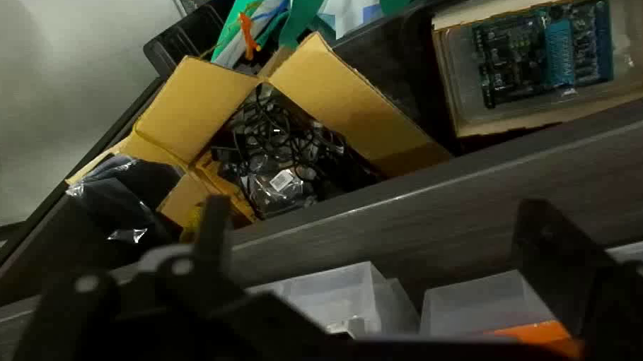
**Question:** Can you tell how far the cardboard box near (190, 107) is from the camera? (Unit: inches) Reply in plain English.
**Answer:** Around 25.3 inches.

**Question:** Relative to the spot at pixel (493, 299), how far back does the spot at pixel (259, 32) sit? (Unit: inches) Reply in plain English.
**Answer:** 23.9 inches, approximately.

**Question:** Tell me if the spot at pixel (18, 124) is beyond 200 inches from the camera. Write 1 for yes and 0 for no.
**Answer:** 0

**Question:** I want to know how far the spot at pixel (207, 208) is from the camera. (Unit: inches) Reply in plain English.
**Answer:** Roughly 5.6 inches from the viewpoint.

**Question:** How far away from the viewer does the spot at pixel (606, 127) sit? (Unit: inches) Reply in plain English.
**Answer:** Looks like 14.0 inches.

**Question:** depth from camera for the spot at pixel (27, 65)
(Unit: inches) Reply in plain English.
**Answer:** It's 73.3 inches away.

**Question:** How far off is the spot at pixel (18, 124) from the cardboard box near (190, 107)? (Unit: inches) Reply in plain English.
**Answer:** They're about 69.3 inches apart.

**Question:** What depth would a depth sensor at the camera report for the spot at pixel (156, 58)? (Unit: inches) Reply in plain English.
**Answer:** Depth: 45.4 inches.

